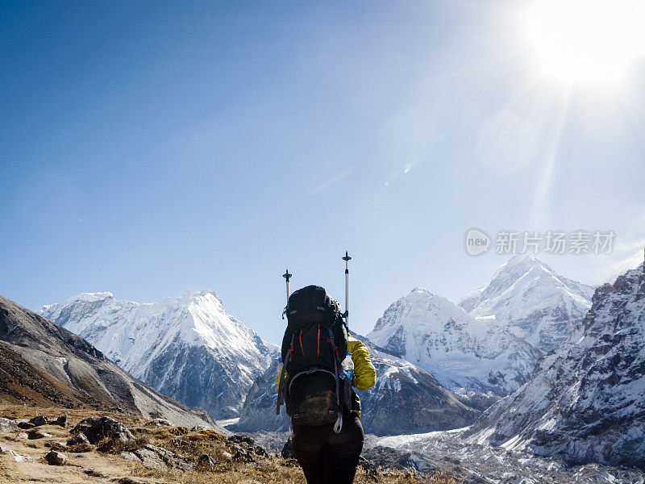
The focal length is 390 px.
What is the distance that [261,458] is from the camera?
52.0ft

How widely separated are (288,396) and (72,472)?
7.43 meters

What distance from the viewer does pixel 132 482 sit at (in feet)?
28.8

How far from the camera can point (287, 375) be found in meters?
6.45

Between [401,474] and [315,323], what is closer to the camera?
[315,323]

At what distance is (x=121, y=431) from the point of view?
1469cm

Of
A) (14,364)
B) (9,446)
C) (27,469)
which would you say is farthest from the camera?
(14,364)

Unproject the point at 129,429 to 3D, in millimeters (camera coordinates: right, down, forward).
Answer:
(-8710, 8456, 17562)

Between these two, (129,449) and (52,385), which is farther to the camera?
(52,385)

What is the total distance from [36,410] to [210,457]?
30630 mm

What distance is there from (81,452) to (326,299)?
11.9m

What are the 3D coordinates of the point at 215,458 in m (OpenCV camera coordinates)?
(-3.85, 7.81, 14.04)

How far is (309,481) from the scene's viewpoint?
5910mm

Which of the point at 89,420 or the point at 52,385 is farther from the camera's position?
the point at 52,385

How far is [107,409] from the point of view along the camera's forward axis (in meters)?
73.2

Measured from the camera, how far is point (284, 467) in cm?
1407

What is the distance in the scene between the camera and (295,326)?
6.43m

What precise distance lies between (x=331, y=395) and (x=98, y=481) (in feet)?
22.3

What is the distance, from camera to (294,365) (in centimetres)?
623

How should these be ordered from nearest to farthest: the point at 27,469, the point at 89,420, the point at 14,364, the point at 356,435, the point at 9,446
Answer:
the point at 356,435
the point at 27,469
the point at 9,446
the point at 89,420
the point at 14,364

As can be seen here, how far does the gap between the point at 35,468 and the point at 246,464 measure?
21.6 feet

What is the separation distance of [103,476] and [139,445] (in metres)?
4.57

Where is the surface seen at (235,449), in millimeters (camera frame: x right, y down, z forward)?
(-3409, 8165, 15312)
